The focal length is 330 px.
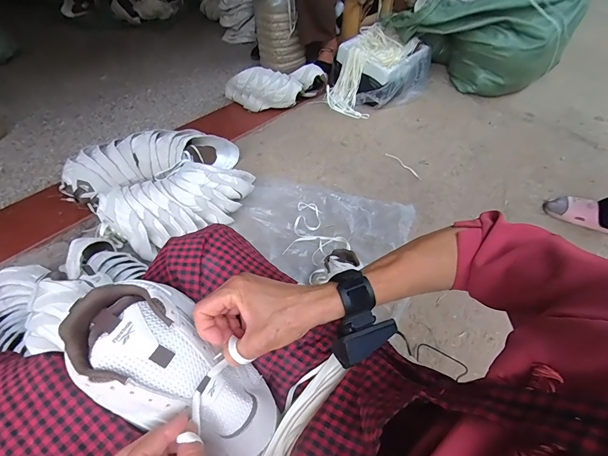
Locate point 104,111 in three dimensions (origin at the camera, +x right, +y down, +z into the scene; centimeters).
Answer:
(-77.1, -45.1, 127.1)

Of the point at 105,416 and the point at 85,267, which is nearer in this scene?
the point at 105,416

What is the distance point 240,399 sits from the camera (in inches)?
12.93

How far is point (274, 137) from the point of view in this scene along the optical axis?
3.931 ft

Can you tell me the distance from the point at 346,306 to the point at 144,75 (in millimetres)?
1583

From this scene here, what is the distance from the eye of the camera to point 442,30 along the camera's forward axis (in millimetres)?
1341

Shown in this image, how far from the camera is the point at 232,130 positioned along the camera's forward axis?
51.15 inches

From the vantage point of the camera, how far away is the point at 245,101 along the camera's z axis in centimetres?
126.1

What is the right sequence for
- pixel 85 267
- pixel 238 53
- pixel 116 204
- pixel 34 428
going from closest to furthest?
pixel 34 428
pixel 85 267
pixel 116 204
pixel 238 53

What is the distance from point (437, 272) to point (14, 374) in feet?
1.438

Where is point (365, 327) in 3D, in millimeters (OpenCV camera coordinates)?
(63, 103, 340)

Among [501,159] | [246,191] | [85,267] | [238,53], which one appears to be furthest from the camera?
[238,53]

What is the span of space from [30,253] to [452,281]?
977mm

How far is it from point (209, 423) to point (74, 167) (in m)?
0.816

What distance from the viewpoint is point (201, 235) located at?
415mm

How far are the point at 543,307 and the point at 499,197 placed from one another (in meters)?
0.991

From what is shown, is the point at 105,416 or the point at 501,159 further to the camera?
the point at 501,159

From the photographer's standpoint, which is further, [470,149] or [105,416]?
[470,149]

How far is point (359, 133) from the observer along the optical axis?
4.143 feet

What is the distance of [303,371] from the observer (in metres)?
0.377

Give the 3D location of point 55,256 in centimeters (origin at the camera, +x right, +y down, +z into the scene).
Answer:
(-64.0, 7.3, 84.9)

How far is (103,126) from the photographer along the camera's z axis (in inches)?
47.69

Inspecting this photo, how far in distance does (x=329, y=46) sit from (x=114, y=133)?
96.5cm
